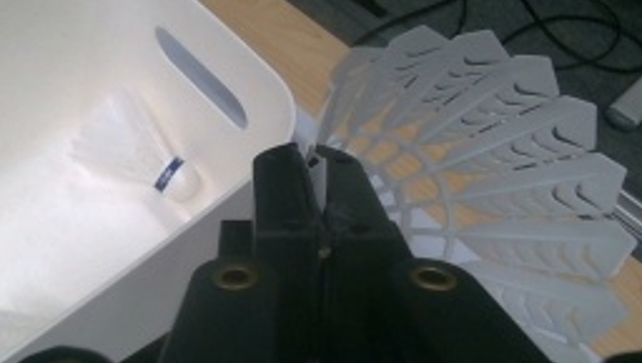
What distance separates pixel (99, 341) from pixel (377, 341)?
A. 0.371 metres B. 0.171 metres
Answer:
B
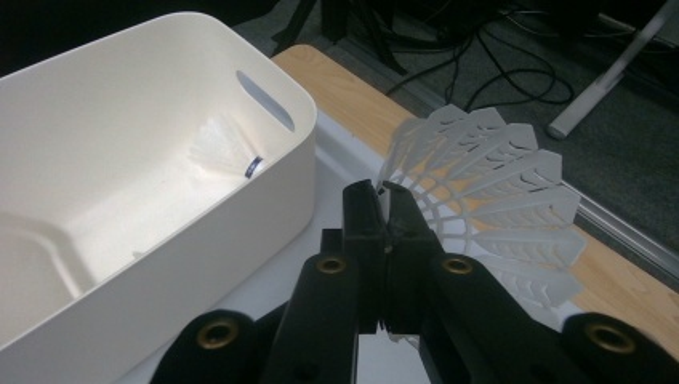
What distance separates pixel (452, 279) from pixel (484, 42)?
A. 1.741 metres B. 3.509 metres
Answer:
A
